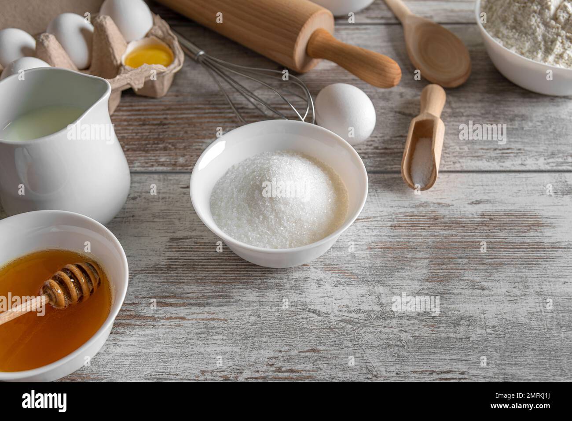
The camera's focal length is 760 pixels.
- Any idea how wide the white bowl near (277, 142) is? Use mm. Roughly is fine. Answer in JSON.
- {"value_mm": 129}
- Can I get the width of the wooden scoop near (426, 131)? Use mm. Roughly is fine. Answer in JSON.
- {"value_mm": 29}
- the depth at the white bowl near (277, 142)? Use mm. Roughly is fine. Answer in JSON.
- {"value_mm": 579}
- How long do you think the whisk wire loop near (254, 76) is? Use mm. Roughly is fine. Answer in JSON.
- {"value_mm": 145}
